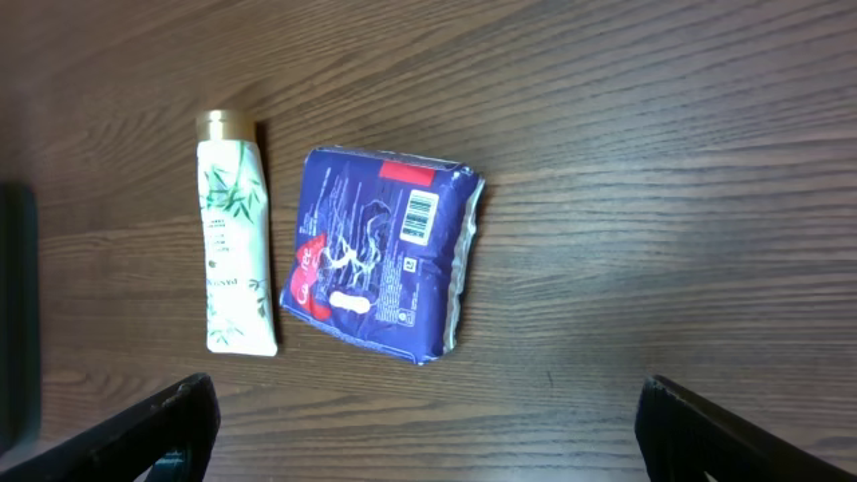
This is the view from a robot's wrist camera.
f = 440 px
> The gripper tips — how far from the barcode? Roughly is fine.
The fingertips are 19 cm from the barcode.
